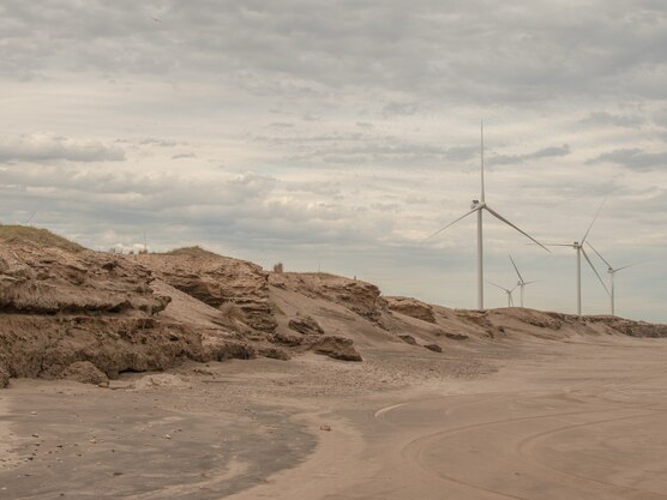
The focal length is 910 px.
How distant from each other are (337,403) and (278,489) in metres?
10.5

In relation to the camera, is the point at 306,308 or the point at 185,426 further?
the point at 306,308

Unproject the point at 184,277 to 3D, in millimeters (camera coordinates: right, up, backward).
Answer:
(-5712, -1056, -34796)

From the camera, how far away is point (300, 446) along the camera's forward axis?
14126 millimetres

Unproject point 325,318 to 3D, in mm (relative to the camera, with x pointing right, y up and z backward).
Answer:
(-375, -3291, -43751)

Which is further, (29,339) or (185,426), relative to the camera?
(29,339)

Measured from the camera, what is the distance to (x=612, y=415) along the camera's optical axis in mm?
20202

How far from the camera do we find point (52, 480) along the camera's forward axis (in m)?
10.3

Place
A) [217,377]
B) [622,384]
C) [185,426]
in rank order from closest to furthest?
[185,426]
[217,377]
[622,384]

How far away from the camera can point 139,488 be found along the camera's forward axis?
34.0 ft

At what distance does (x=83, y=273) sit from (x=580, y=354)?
3756cm

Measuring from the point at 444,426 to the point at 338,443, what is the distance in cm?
356

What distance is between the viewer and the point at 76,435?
518 inches

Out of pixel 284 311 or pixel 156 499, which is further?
pixel 284 311

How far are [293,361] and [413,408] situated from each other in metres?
8.45

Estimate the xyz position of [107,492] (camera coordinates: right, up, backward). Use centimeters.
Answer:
(-250, -268, -1007)

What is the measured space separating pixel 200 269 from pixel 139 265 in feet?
28.3

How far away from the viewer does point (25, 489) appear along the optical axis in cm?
981

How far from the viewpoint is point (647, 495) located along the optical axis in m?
11.2

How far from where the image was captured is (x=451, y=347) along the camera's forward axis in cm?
4889

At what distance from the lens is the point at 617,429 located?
690 inches

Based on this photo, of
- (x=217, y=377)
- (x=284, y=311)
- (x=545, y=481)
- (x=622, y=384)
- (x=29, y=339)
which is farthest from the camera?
(x=284, y=311)

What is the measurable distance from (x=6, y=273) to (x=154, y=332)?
15.0 ft
